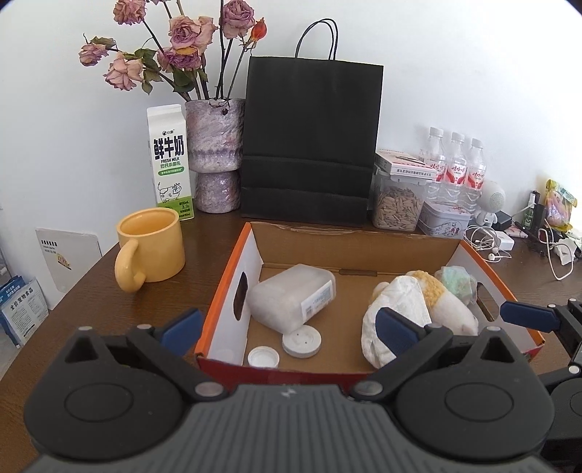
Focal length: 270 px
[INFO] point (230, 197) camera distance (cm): 56.4
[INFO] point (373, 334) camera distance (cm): 24.3
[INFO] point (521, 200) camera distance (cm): 58.3
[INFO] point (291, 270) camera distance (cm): 32.2
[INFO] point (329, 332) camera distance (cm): 29.4
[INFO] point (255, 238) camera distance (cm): 37.8
